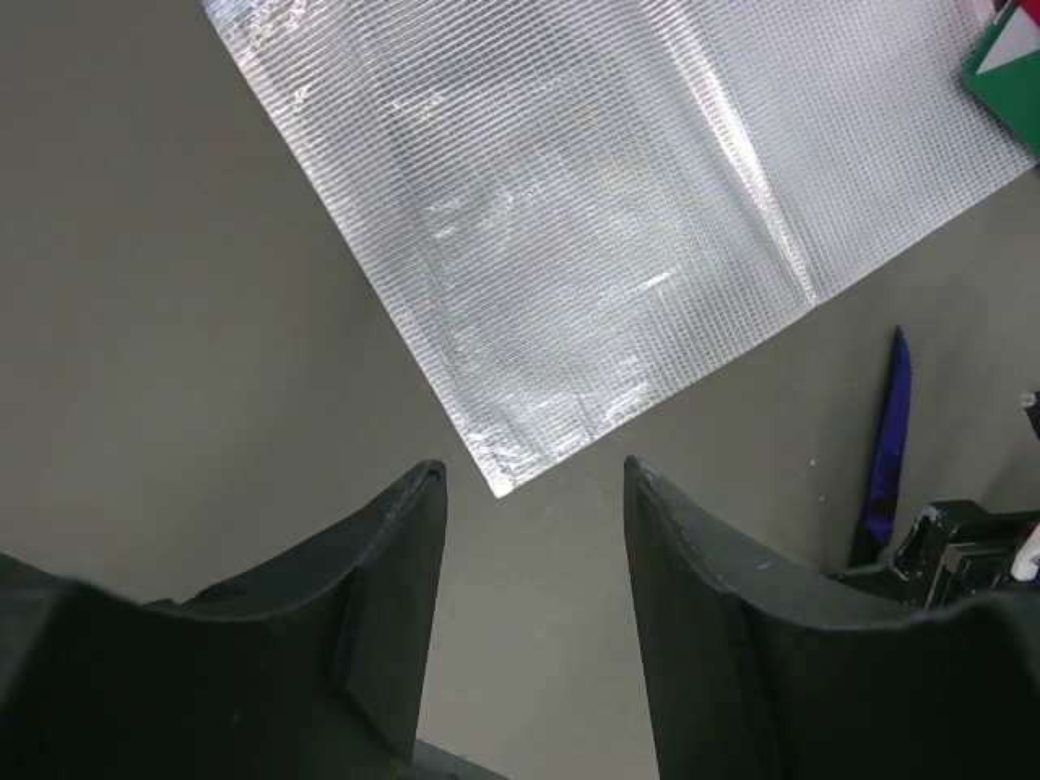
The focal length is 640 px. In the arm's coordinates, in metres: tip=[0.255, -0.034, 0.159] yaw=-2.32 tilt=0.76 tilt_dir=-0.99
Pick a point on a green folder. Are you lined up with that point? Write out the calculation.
Green folder: at (1001, 72)
Spot straight below the gripper: (466, 389)
Error right in the picture ≈ 0.235 m
Error up in the picture ≈ 0.138 m
Picture right, in the arm's axes = (cos(yaw), sin(yaw)) = (cos(-2.32), sin(-2.32)) = (-0.681, -0.732)
Picture up, in the arm's axes = (-sin(yaw), cos(yaw)) = (0.732, -0.681)
Move = error right × picture right + error up × picture up = 0.235 × (-0.681, -0.732) + 0.138 × (0.732, -0.681) = (-0.059, -0.266) m
New position = tip + move = (0.255, -0.034) + (-0.059, -0.266) = (0.196, -0.300) m
Distance to move = √((-0.059)² + (-0.266)²) = 0.272 m
Lined up (within 0.02 m)? 0.272 ≥ 0.02, so no
